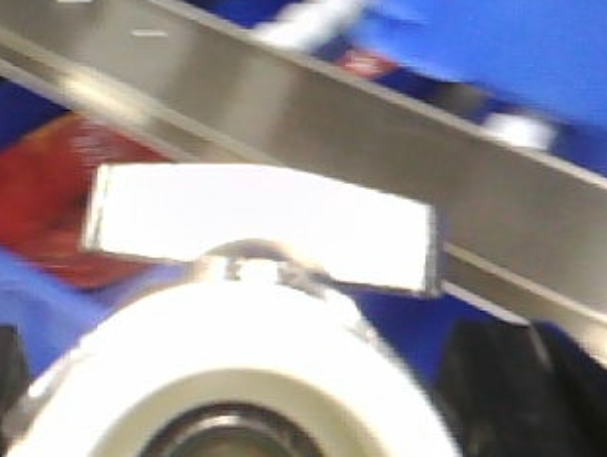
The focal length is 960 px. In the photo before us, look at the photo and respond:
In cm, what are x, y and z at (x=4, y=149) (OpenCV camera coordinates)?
(-35.5, -9.3, 111.9)

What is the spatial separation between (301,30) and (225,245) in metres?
0.49

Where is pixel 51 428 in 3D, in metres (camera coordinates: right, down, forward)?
(-0.025, 0.020, 0.097)

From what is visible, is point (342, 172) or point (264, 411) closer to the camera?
point (264, 411)

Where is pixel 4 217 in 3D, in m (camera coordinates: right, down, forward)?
(-0.321, -0.011, 1.019)

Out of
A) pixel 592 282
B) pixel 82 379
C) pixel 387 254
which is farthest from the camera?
pixel 592 282

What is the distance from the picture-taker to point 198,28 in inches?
20.04

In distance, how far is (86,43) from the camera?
22.18 inches

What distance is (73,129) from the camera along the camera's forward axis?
1118 mm

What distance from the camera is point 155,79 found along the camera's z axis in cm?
55.0

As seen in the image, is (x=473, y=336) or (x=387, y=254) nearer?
(x=473, y=336)

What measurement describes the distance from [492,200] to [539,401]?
381 millimetres

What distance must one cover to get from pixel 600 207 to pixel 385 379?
374 millimetres

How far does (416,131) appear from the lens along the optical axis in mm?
471

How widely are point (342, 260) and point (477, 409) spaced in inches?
1.75

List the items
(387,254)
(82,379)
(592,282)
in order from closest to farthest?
(82,379) → (387,254) → (592,282)

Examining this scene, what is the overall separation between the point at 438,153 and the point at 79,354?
386 millimetres

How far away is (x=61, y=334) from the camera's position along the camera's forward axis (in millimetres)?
859

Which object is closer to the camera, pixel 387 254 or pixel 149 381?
pixel 149 381

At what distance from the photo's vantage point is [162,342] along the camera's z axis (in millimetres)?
101

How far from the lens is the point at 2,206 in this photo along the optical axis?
40.60 inches

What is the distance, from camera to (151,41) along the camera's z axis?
53.6 centimetres

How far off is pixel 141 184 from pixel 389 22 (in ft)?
1.29
